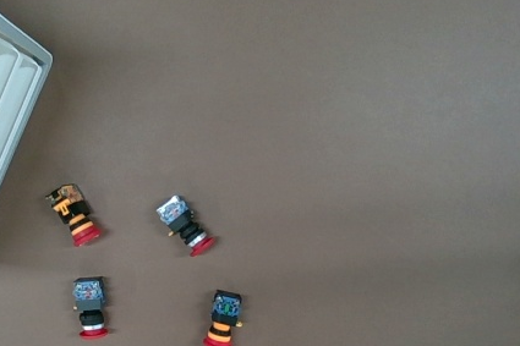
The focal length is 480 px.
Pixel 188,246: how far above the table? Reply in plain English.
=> It's 25mm up.
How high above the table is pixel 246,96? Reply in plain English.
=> It's 0mm up.
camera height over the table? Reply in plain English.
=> The camera is at 620mm.
